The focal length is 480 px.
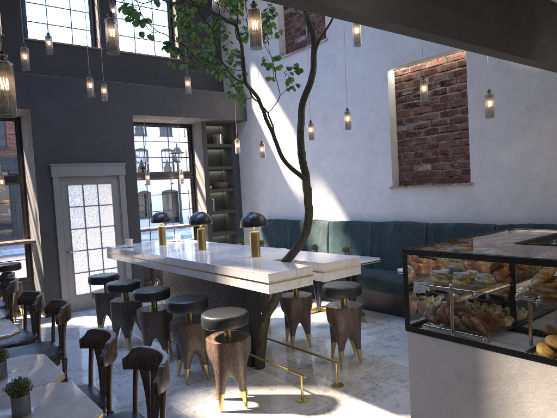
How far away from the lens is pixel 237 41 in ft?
30.3

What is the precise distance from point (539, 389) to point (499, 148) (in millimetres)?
3866

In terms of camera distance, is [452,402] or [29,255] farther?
[29,255]

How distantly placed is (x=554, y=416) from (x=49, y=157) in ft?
22.7

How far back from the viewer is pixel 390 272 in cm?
631

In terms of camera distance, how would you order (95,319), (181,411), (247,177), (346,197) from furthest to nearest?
(247,177), (346,197), (95,319), (181,411)

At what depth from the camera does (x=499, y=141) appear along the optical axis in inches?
213

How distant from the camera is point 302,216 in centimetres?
812

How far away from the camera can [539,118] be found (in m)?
5.05

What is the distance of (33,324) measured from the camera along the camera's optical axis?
14.4 ft

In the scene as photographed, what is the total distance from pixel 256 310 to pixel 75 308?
394cm

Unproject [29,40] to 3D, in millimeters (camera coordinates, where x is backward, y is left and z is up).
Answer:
(-7510, 3883, 2701)

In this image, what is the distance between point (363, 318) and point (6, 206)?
18.3 feet

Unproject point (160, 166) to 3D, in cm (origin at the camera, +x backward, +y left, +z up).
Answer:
(-891, 218, 86)

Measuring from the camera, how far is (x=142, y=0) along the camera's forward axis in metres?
8.88

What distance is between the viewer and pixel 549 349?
80.9 inches

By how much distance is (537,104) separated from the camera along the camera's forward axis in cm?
505

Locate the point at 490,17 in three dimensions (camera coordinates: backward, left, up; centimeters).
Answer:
(-318, -140, 129)

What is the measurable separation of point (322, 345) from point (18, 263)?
465cm

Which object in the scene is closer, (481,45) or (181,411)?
(481,45)

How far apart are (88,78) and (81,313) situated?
11.4 ft

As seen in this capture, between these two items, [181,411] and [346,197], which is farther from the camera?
[346,197]

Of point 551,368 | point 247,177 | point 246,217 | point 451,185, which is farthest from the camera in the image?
point 247,177
